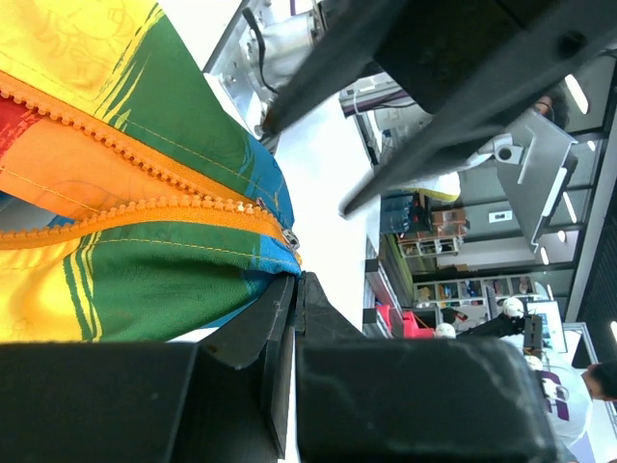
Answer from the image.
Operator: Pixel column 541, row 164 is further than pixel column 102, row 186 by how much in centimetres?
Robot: ~51.4 centimetres
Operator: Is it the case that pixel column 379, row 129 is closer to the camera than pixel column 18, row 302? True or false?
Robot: False
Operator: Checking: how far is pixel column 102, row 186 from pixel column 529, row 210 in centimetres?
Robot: ~69.4 centimetres
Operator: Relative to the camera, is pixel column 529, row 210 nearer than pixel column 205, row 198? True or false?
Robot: False
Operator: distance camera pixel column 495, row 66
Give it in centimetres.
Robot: ~11.7 centimetres
